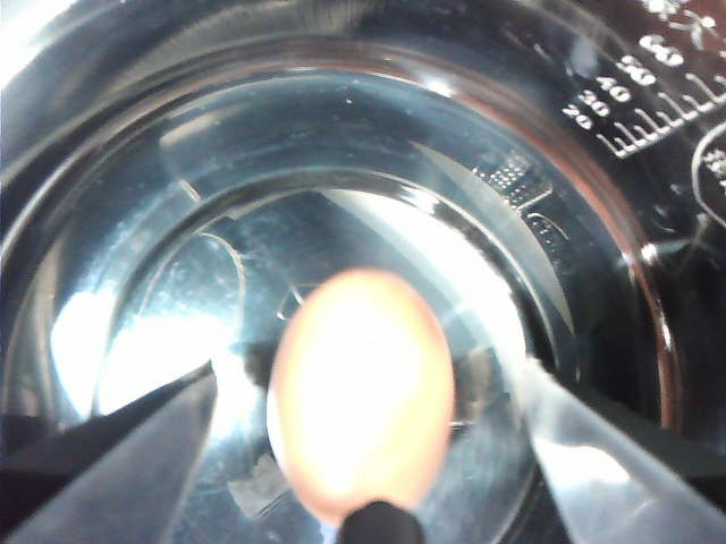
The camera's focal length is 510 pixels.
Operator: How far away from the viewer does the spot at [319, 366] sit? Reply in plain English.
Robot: About 10.6 cm.
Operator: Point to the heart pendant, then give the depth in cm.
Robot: I don't see the heart pendant anywhere in the frame.
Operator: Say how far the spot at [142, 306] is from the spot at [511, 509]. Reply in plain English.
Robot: Somewhere around 11.5 cm.
